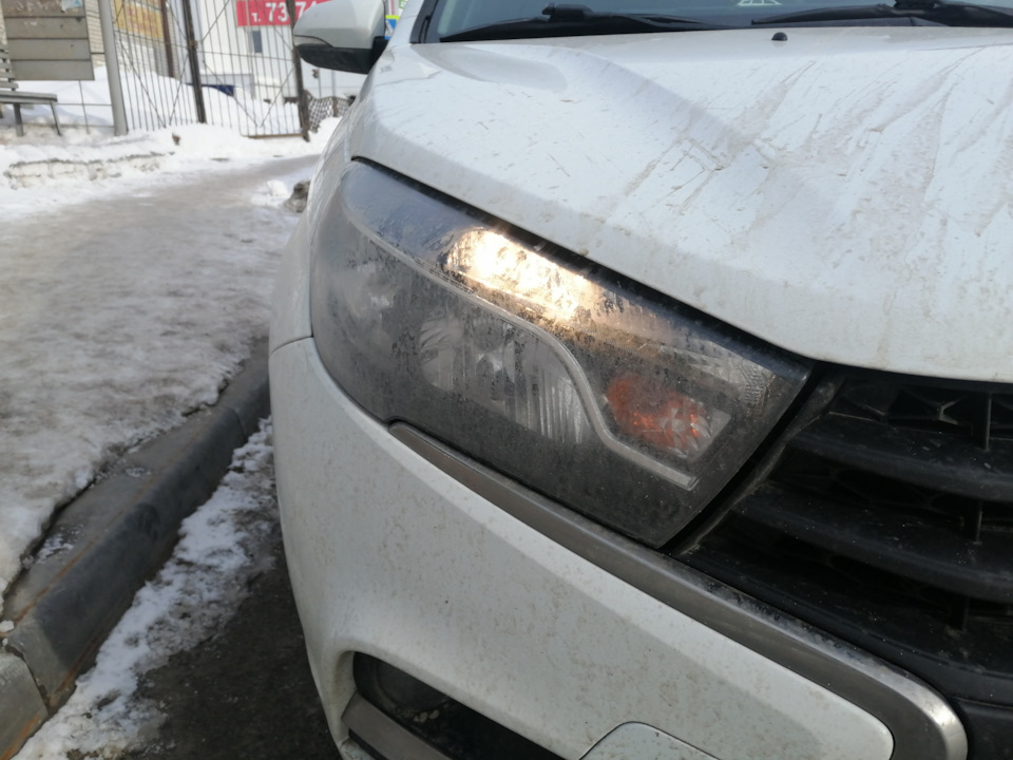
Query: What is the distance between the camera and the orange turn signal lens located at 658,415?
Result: About 104.3cm.
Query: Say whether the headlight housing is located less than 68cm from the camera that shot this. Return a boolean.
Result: False
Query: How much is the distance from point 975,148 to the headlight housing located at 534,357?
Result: Around 44.3cm.
